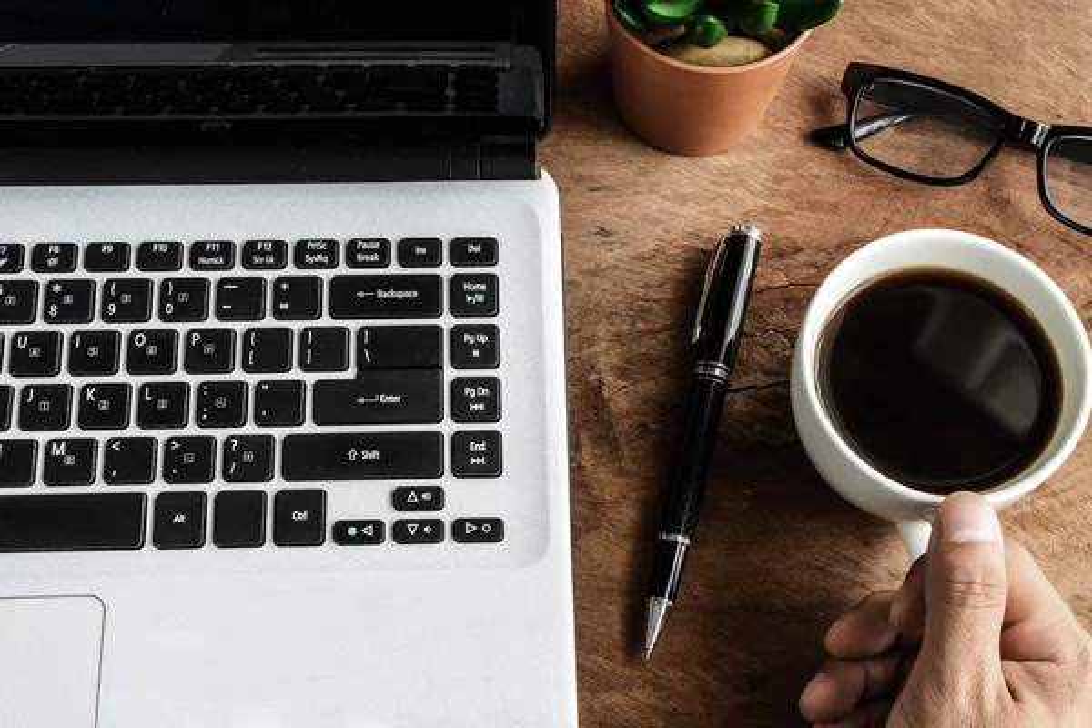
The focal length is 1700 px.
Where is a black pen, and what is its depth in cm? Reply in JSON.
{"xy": [703, 412], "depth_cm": 57.7}
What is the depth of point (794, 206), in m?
0.616
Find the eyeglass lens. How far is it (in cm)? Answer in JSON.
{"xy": [921, 130], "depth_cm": 62.9}
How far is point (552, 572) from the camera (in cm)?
54.0
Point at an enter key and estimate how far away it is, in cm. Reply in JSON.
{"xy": [381, 397], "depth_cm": 54.4}
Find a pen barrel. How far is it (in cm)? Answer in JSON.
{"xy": [696, 454], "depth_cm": 57.3}
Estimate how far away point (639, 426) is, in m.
0.588
